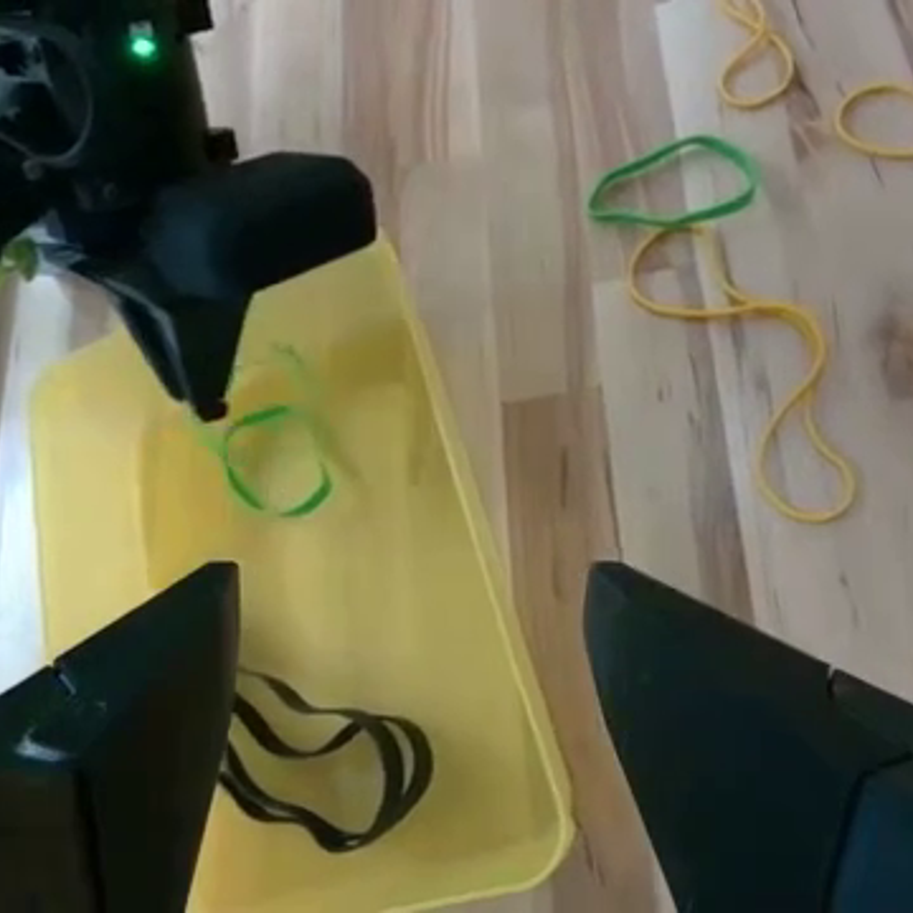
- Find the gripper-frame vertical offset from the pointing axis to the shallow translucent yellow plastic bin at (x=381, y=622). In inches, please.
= 5.1 down
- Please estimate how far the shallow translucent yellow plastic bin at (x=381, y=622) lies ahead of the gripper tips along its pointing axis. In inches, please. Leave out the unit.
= 8.4
